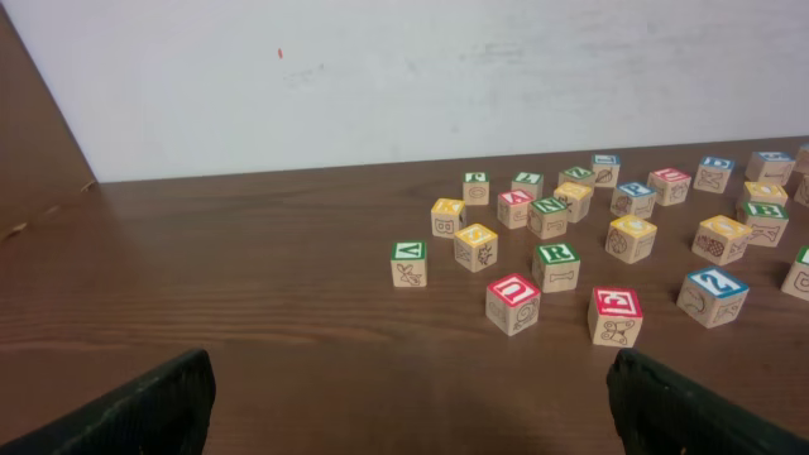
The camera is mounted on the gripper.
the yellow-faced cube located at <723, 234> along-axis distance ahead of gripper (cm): 24
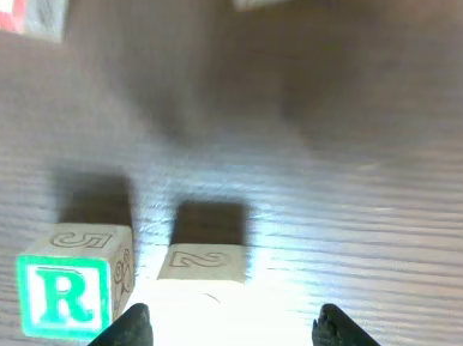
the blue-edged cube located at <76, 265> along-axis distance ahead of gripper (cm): 3
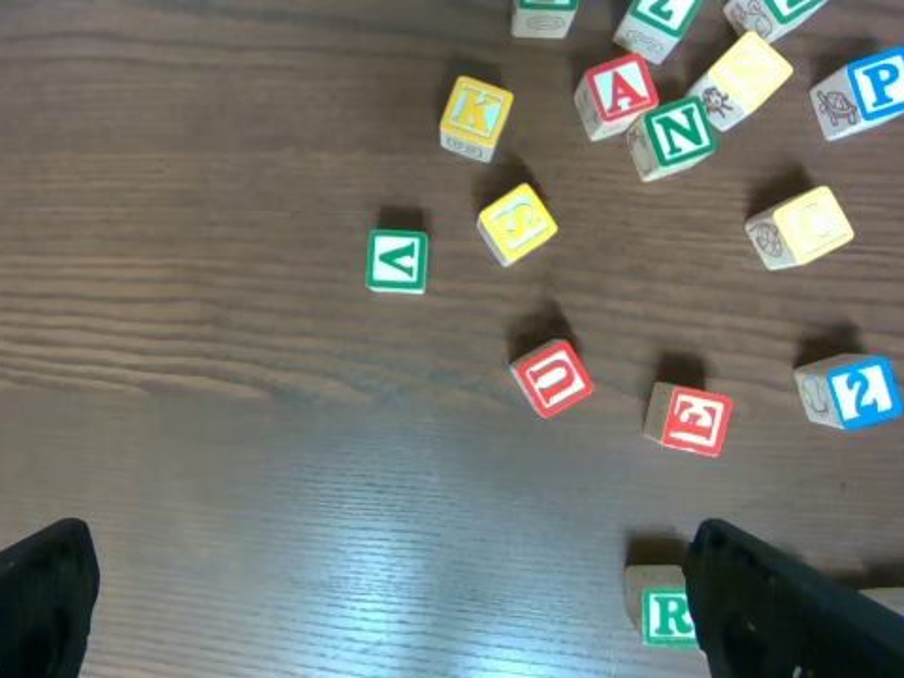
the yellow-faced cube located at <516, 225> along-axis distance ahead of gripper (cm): 24
